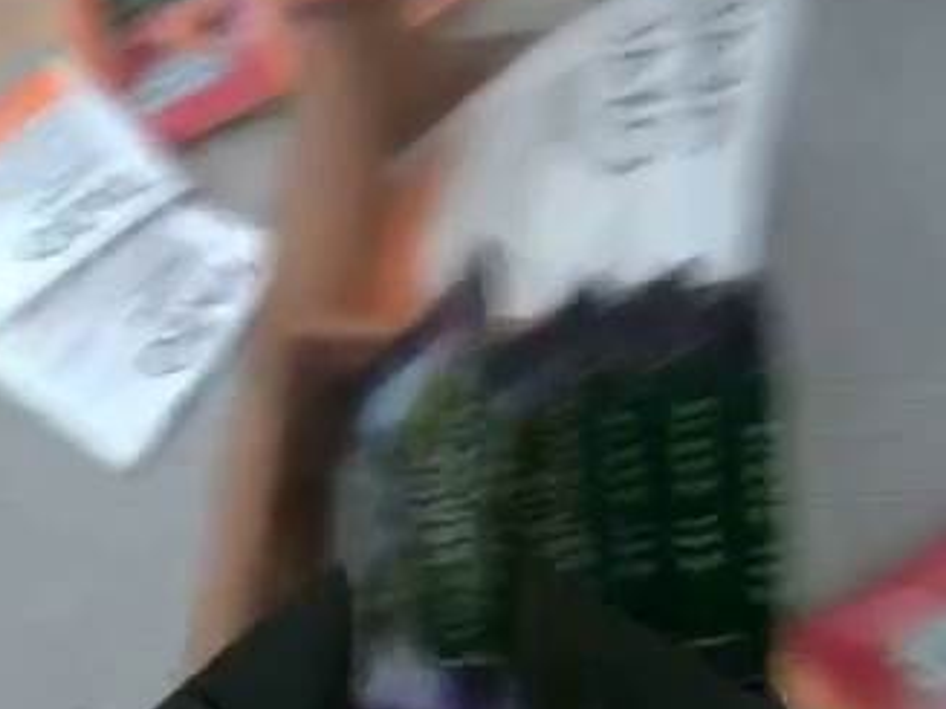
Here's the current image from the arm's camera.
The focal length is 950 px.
Starting a slow upward pan at the bottom of the picture, which would a viewer see before the other: the white sachets at pixel 652,88 or the dark sachets at pixel 608,478?
Answer:
the dark sachets
If a spotlight crossed the photo starting at the left edge, would it light the white sachets at pixel 652,88 before or after lighting the centre?
Answer:
after
